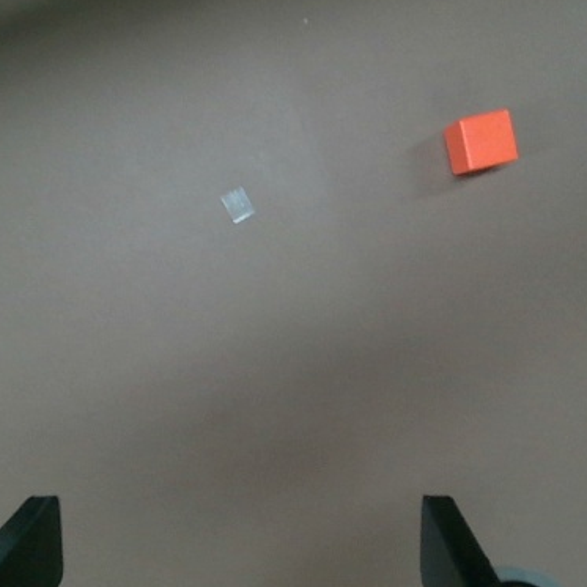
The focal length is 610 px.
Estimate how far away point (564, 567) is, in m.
0.66
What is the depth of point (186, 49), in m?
0.60
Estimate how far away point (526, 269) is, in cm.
63.6
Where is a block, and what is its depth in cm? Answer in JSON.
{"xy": [477, 139], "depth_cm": 57.9}
